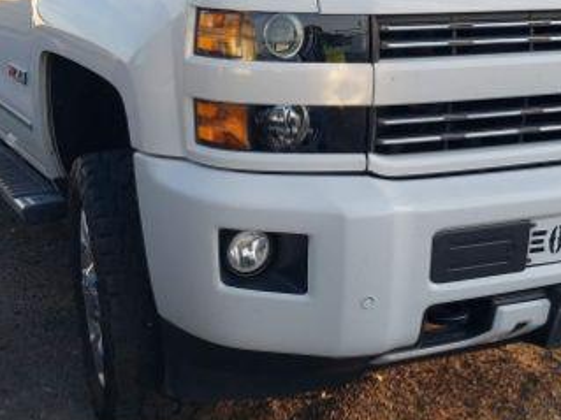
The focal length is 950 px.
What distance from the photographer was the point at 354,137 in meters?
2.16

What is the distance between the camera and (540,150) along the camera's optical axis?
2.35 meters

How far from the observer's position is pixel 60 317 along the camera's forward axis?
3707mm

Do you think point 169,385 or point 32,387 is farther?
point 32,387

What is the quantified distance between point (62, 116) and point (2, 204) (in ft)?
6.72

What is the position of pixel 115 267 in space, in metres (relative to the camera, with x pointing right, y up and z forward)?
(-0.43, -0.15, 2.53)

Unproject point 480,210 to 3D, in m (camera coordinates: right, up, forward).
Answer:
(0.47, 0.00, 2.20)

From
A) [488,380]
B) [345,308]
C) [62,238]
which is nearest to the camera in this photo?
[345,308]

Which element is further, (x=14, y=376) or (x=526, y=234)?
(x=14, y=376)

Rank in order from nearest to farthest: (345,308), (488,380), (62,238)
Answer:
(345,308) → (488,380) → (62,238)

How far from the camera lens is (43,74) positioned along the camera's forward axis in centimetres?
314

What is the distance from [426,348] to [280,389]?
0.37 m

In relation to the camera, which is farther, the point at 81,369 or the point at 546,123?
the point at 81,369

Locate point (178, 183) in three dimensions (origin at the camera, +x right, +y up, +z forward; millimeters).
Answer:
(-235, 62, 2206)

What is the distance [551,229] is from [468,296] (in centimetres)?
27

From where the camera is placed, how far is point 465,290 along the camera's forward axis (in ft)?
7.40

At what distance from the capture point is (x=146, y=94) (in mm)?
2296

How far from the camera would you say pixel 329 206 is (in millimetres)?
2112

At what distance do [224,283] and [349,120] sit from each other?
48 centimetres

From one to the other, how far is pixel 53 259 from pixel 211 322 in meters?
2.21

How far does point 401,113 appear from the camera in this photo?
86.2 inches

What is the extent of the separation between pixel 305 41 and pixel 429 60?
30cm

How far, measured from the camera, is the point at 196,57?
2168 millimetres
